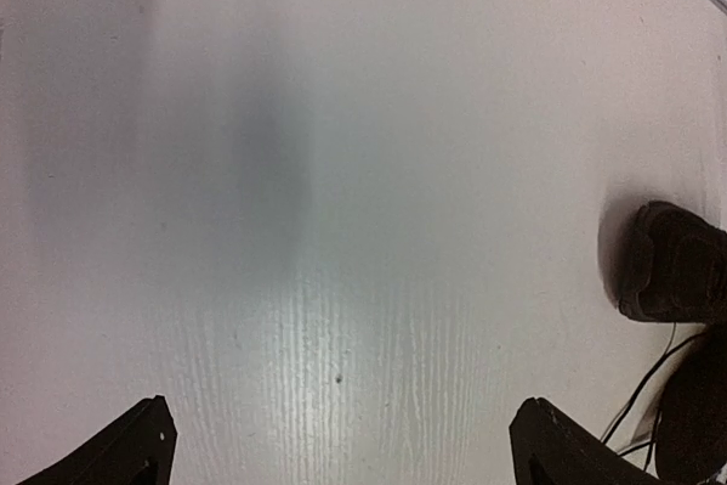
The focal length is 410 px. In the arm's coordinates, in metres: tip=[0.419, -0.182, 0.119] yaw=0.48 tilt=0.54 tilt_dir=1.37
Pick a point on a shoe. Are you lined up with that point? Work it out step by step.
Shoe: at (682, 274)
Where the gripper would land: (268, 310)
Error right in the image ≈ 0.284 m
Error up in the image ≈ 0.002 m
Image right, in the arm's axes = (cos(yaw), sin(yaw)) = (cos(0.48), sin(0.48)) = (0.887, 0.462)
Image up, in the arm's axes = (-sin(yaw), cos(yaw)) = (-0.462, 0.887)
Move = error right · image right + error up · image up = 0.284 · (0.887, 0.462) + 0.002 · (-0.462, 0.887) = (0.251, 0.133) m
Goal = tip + move = (0.419, -0.182) + (0.251, 0.133) = (0.670, -0.049) m
Length of the move = √(0.251² + 0.133²) = 0.284 m
Lined up (within 0.02 m)? 0.284 ≥ 0.02, so no
